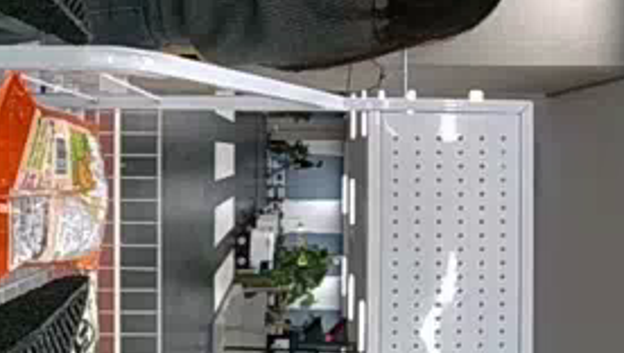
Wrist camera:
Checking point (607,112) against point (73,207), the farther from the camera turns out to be point (607,112).
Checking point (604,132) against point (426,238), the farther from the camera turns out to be point (604,132).
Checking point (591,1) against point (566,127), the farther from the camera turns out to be point (566,127).
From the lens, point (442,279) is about 0.59 m away.
